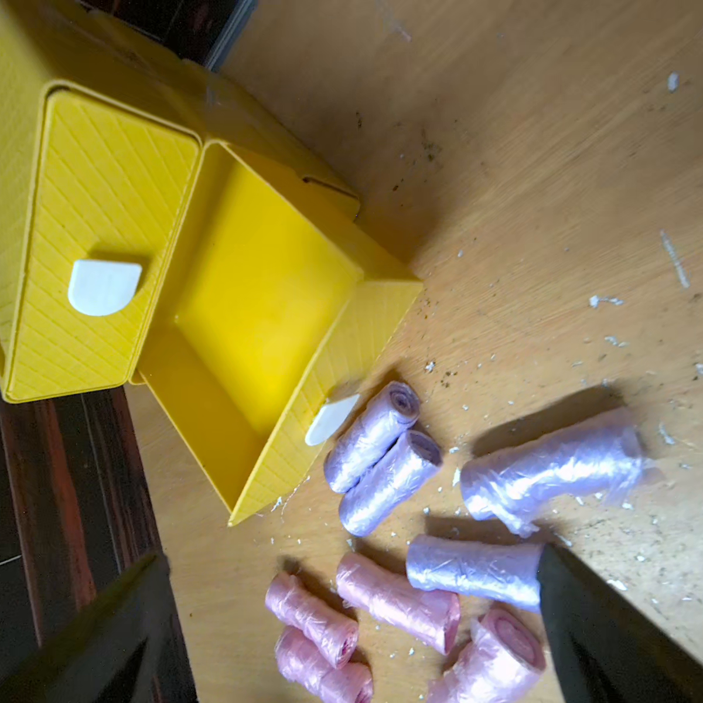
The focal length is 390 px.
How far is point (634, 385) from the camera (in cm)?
23.0
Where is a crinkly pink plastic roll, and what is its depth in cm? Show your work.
Location: (296, 606)
Opposite edges: (272, 581), (352, 651)
Size in the image = √((352 − 272)² + (651 − 581)²) = 106 px
True size ≈ 9.9 cm
Depth = focal length × true size ÷ size in the image = 390 × 9.9 ÷ 106 = 36.4 cm
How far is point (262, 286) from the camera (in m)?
0.311
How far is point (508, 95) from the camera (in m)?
0.262
